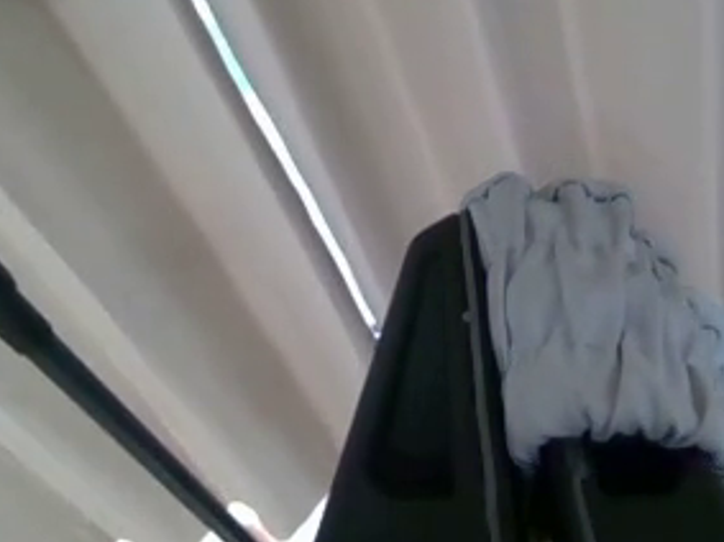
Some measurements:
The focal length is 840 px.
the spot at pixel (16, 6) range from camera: 65.1 cm.
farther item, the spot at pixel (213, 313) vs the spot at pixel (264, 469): The spot at pixel (264, 469).
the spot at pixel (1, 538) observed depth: 115.0 cm.
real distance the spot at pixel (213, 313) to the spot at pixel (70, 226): 20.2 cm.
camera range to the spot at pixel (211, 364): 95.1 cm.
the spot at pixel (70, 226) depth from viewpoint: 76.4 cm.
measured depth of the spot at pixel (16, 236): 75.4 cm.
